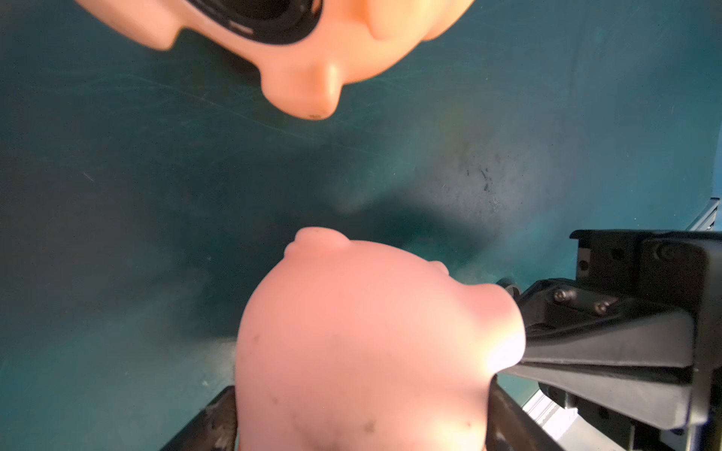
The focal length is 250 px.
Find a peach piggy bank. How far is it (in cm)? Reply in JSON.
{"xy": [374, 346], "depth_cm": 7.4}
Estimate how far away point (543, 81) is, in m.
0.190
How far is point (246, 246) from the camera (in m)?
0.127
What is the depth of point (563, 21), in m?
0.184
